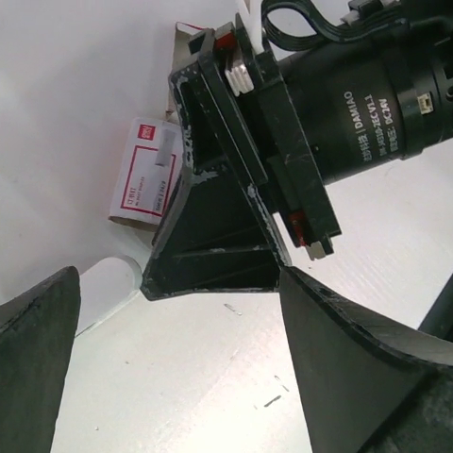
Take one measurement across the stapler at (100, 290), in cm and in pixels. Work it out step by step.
True span: about 2.5 cm
Edges: (87, 271), (115, 311)
Span in pixels = sqrt((115 - 87)^2 + (311 - 271)^2) = 49 px
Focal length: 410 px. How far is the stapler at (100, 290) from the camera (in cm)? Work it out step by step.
Depth = focal length * true span / span in pixels = 410 * 2.5 / 49 = 20.9 cm
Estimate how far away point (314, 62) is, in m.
0.150
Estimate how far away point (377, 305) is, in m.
0.285
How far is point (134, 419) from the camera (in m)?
0.225
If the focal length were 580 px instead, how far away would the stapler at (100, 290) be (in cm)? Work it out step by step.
Depth = focal length * true span / span in pixels = 580 * 2.5 / 49 = 29.6 cm
